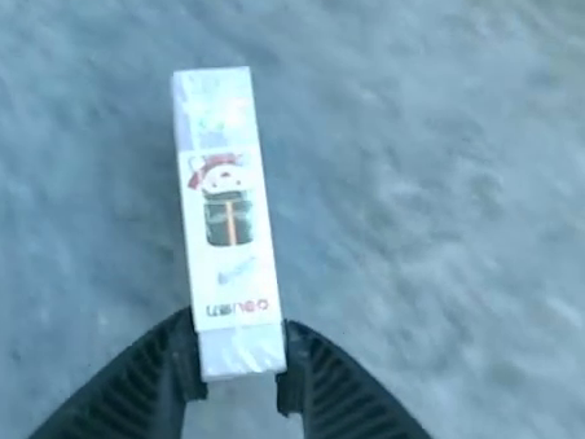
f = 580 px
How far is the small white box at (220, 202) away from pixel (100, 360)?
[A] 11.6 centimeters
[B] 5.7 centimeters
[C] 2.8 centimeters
B
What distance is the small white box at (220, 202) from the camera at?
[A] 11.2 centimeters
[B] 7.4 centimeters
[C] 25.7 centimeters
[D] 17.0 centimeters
A
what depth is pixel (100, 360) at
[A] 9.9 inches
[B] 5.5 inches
B
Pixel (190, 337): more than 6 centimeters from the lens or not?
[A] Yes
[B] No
A
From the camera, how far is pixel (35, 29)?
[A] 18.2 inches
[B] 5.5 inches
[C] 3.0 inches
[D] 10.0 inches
B
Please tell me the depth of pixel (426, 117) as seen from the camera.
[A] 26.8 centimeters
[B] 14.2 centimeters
B
